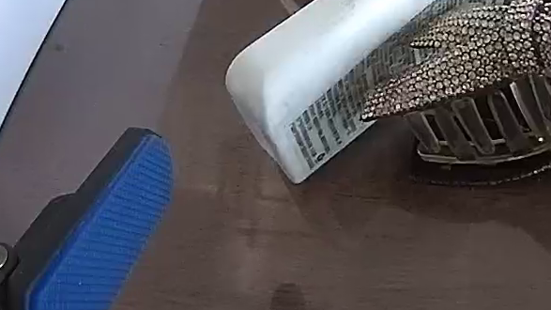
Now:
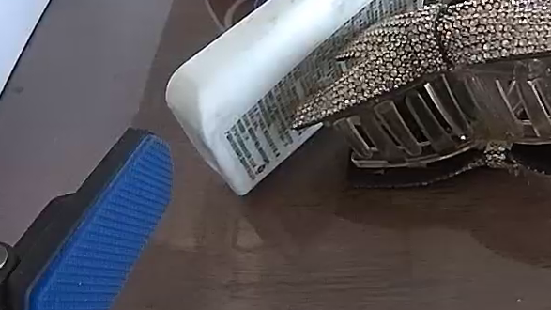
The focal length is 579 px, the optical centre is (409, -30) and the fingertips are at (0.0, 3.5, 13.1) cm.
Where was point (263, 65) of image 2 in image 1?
[336, 52]
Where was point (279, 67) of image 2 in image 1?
[353, 54]
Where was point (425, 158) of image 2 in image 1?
[497, 157]
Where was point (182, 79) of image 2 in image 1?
[247, 63]
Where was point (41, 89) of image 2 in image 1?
[81, 49]
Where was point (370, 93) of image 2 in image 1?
[453, 91]
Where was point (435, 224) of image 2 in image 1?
[491, 222]
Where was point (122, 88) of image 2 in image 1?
[163, 53]
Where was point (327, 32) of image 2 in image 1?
[406, 17]
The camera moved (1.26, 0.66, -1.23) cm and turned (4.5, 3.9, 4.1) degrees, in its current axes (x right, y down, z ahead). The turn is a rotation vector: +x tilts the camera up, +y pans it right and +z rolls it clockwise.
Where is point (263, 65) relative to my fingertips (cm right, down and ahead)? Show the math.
Same point in image 1: (336, 52)
Lens distortion: small
Without the rotation = (336, 52) rotated by (-4.5, -3.9, -4.1) degrees = (302, 107)
Parallax in y = 107 - 65 = 42 px
Pixels from centre = 107 - (-30) = 137 px
Depth = (focal length * move down - pixels from centre * move ahead) / parallax = (579 * 0.66 - 137 * (-1.23)) / 42 = (382.14 - (-168.51)) / 42 = 550.65 / 42 = 13.1 cm
Right of the camera = (x - centre x) * depth / focal length = (263 - 409) * 13.1 / 579 = -3.3 cm
Down from the camera = (y - centre y) * depth / focal length = (65 - (-30)) * 13.1 / 579 = 2.1 cm
From the fingertips = (right, down, depth) - fingertips = (-3.3, 2.1, 13.1) - (0.0, 3.5, 13.1) = (-3.3, -1.4, 0.0) cm
If I closed now, would that point be between the fingertips? maybe
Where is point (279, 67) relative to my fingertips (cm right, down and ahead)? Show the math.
Same point in image 1: (353, 54)
Lens distortion: small
Without the rotation = (353, 54) rotated by (-4.5, -3.9, -4.1) degrees = (320, 107)
Parallax in x = 320 - 279 = 41 px
Pixels from centre = 320 - 409 = -89 px
Depth = (focal length * move right - pixels from centre * move ahead) / parallax = (579 * 1.26 - (-89) * (-1.23)) / 41 = (729.54 - 109.47) / 41 = 620.07 / 41 = 15.1 cm
Right of the camera = (x - centre x) * depth / focal length = (279 - 409) * 15.1 / 579 = -3.4 cm
Down from the camera = (y - centre y) * depth / focal length = (67 - (-30)) * 15.1 / 579 = 2.5 cm
From the fingertips = (right, down, depth) - fingertips = (-3.4, 2.5, 15.1) - (0.0, 3.5, 13.1) = (-3.4, -1.0, 2.0) cm
If I closed now, would that point be between the fingertips? no
